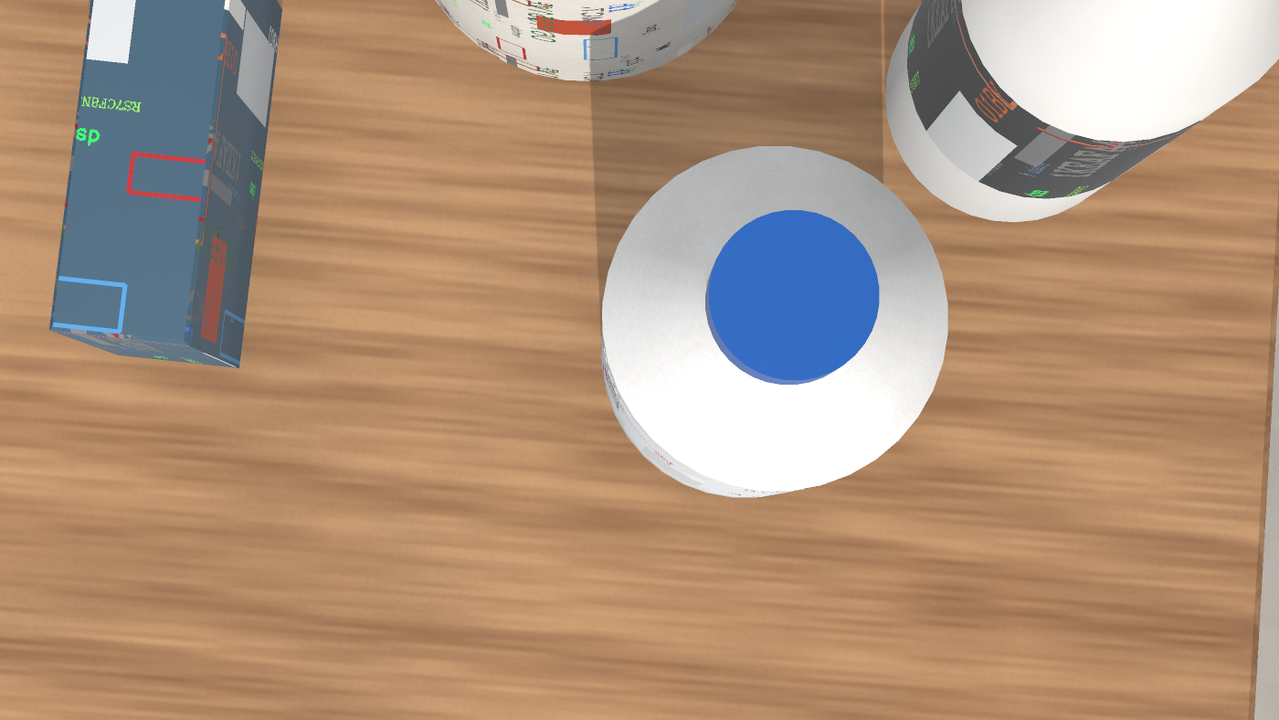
How far is the bottle at (771, 322) from where the picture was taken in mm? Tell me briefly.
Answer: About 406mm.
which of the spot at pixel (860, 297) and the spot at pixel (110, 34) does the camera see from farther away
Tell me briefly.
Answer: The spot at pixel (110, 34), I'd say.
Tell me how far into the scene the spot at pixel (81, 360) sits, measured from the camera. Report lengths in mm. Answer in a sentence.
Answer: Its depth is about 546mm.
camera to the spot at pixel (224, 120) distance pls
Report lengths in mm. Answer in a sentence.
Answer: The depth is 491mm.
